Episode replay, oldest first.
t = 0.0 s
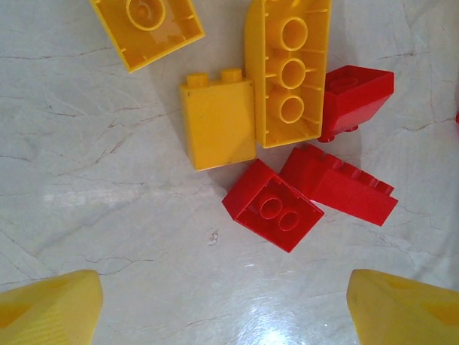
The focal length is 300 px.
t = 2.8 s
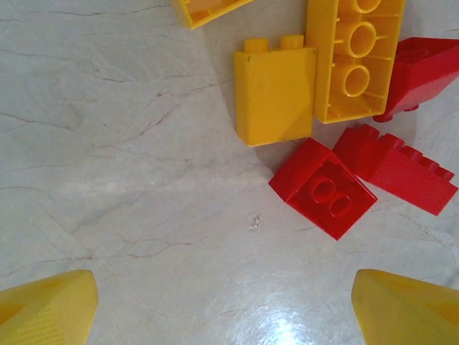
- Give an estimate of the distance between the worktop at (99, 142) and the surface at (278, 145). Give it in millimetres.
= 84
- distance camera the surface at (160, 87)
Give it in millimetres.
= 122
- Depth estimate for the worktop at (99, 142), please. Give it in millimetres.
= 124
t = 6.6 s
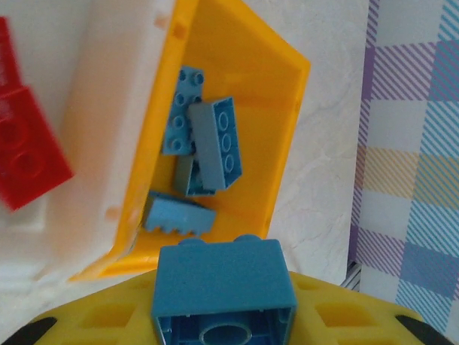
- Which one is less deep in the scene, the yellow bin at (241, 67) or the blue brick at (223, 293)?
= blue brick
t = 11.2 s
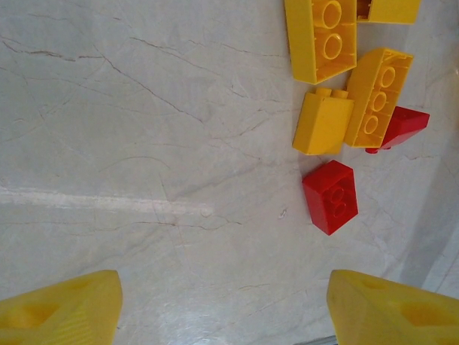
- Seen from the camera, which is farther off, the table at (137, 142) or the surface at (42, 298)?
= table at (137, 142)
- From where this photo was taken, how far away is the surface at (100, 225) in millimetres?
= 162
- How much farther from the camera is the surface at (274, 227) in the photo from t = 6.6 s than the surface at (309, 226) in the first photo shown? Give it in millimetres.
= 203
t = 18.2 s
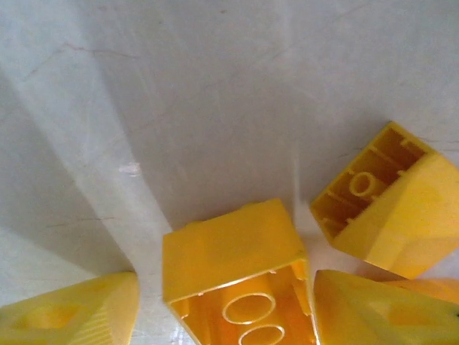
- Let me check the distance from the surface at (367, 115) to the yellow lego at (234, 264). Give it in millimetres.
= 47
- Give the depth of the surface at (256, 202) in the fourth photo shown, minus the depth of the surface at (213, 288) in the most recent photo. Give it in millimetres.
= 152
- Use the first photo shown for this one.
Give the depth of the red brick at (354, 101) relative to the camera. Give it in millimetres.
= 134
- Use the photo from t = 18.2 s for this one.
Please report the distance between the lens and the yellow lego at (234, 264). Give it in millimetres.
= 63
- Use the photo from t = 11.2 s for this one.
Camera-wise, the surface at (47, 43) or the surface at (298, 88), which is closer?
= surface at (47, 43)
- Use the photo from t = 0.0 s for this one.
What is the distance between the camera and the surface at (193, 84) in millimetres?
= 128
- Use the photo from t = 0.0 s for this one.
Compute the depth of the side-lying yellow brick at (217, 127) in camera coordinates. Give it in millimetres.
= 134
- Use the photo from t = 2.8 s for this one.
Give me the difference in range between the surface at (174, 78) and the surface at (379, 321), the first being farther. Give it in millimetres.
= 43
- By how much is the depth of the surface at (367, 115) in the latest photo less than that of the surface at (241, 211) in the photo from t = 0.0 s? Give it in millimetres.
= 77
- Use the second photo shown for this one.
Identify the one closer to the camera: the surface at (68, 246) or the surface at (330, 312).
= surface at (68, 246)
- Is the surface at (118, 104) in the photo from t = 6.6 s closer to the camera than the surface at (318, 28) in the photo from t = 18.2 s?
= no
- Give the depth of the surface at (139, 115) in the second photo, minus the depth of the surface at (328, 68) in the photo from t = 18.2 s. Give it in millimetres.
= 61
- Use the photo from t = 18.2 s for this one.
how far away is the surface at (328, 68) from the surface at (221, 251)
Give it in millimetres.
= 46
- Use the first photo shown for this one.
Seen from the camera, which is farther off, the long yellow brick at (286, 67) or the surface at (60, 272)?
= surface at (60, 272)
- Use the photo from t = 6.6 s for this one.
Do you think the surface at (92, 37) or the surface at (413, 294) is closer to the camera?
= surface at (92, 37)
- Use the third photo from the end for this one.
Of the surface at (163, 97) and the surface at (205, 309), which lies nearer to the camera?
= surface at (205, 309)
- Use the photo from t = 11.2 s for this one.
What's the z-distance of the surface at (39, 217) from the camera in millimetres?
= 145
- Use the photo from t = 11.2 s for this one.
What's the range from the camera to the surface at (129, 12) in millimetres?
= 128
